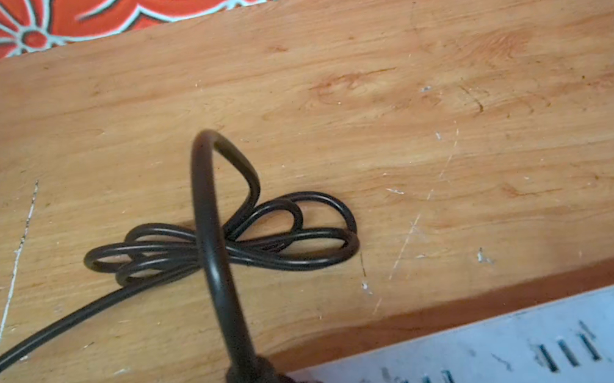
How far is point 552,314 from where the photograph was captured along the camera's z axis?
5.80 inches

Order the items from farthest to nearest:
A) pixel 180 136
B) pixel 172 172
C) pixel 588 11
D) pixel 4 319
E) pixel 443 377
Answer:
1. pixel 588 11
2. pixel 180 136
3. pixel 172 172
4. pixel 4 319
5. pixel 443 377

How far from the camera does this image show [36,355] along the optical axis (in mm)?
175

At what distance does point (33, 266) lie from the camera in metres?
0.207

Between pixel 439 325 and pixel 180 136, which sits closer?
pixel 439 325

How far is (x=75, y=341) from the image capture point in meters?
0.177

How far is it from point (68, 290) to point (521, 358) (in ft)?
0.638

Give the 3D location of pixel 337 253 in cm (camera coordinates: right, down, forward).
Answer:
(1.3, 2.6, 18.8)

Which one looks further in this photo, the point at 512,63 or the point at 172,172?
the point at 512,63

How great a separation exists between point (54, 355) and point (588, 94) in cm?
30.6

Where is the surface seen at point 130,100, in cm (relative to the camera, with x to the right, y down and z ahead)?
(-13.7, -6.6, 30.4)

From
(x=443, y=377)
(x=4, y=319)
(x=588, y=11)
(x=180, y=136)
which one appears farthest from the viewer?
(x=588, y=11)

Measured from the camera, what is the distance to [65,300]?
19.2 cm

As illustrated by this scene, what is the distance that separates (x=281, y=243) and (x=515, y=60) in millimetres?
198

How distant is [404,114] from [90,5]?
13.42 inches

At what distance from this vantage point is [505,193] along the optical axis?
208 mm

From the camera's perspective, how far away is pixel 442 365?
136 millimetres

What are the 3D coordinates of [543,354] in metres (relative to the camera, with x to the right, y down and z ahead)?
(0.074, 0.048, 0.139)

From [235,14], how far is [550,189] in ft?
0.972

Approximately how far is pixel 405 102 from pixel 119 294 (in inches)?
7.59

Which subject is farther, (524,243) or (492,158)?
(492,158)

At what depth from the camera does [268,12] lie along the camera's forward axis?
376mm

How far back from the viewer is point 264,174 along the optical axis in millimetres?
234
